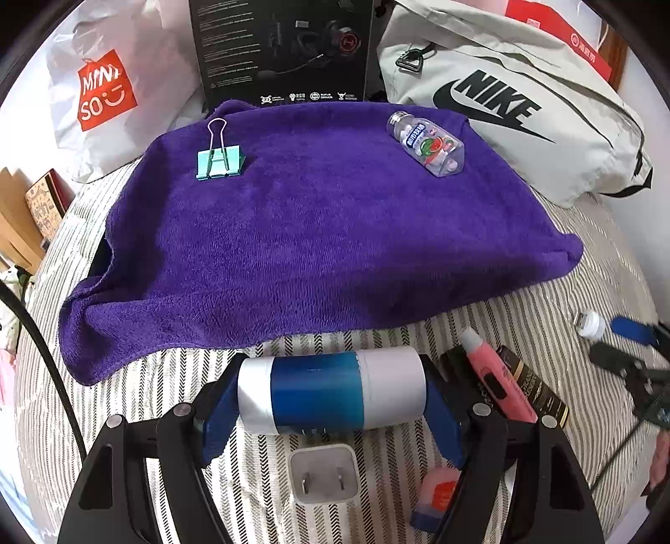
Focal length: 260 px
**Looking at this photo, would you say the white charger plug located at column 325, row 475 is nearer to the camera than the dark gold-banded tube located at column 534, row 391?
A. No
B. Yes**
B. Yes

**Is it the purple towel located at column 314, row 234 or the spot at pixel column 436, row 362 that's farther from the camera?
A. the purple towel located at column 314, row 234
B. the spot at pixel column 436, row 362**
A. the purple towel located at column 314, row 234

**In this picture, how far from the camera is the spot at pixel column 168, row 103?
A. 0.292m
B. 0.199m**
B. 0.199m

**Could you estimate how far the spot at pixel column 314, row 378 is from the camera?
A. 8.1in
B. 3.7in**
B. 3.7in

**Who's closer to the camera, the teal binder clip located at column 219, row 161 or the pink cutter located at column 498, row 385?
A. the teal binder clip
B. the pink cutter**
B. the pink cutter

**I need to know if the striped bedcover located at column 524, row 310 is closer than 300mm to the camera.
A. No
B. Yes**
B. Yes

